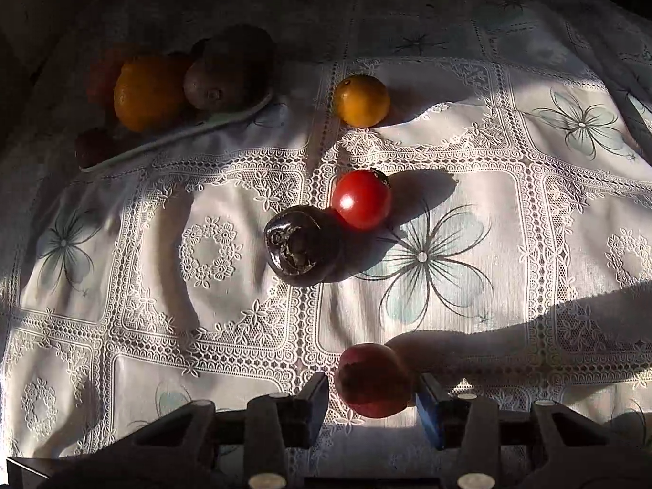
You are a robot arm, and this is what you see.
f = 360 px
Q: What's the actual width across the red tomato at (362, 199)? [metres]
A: Approx. 0.032 m
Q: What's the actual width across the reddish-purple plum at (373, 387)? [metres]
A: Approx. 0.034 m
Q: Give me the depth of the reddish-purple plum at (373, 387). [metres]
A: Approx. 0.158 m
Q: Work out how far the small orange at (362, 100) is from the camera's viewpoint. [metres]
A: Approx. 0.204 m
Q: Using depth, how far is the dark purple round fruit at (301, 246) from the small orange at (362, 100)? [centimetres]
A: Approx. 10.7 cm
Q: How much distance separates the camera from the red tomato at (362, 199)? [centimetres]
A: Approx. 18.1 cm
